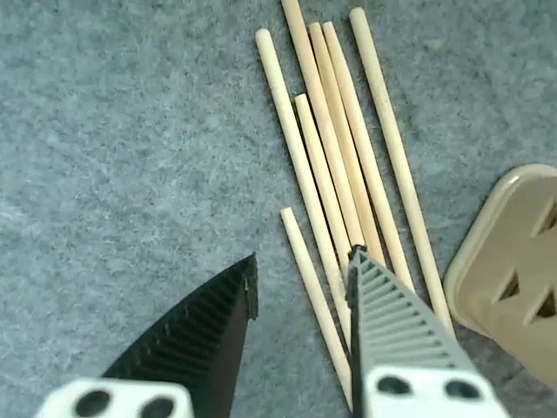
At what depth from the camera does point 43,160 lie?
0.461 feet

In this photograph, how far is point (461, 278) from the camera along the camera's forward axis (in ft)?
0.52

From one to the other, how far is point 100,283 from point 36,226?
0.03m

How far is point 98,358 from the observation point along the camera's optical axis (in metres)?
0.15

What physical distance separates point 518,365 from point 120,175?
0.19 m

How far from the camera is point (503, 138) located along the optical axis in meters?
0.16

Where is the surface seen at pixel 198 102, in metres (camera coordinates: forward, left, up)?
(0.143, 0.029, 0.039)

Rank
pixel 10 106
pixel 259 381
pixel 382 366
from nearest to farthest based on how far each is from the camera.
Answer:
pixel 382 366 < pixel 10 106 < pixel 259 381

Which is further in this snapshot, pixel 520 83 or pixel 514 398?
pixel 514 398

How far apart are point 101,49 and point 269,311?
11.5 centimetres

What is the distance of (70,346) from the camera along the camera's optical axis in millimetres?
152

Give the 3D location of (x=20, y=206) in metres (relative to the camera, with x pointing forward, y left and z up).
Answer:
(0.142, 0.093, 0.001)

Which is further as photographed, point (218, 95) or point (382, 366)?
point (218, 95)

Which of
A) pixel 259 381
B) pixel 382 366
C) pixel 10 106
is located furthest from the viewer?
pixel 259 381

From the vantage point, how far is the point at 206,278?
153 mm

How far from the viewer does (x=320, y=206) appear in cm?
15.2

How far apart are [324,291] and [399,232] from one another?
0.126 feet

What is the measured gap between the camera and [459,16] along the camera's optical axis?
5.87 inches

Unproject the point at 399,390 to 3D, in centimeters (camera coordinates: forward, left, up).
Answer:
(7.1, -2.2, -3.3)

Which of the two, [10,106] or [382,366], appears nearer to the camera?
[382,366]

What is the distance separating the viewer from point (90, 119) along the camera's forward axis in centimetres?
14.0

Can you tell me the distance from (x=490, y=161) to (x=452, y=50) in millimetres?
46

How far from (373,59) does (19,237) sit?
0.14 m
